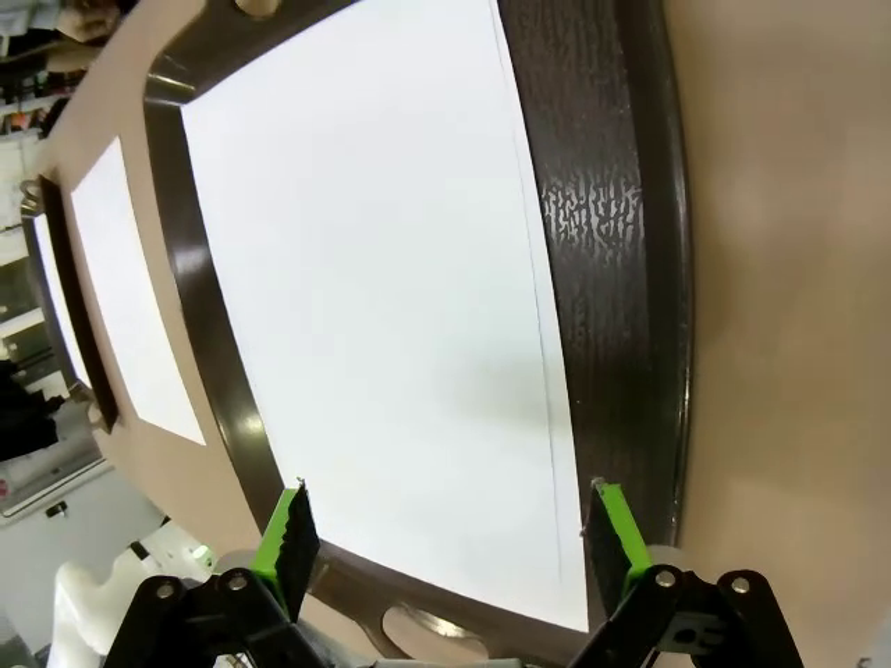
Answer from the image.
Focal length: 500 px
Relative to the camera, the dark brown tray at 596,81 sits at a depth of 130 millimetres.
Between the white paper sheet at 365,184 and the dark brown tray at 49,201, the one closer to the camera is the white paper sheet.
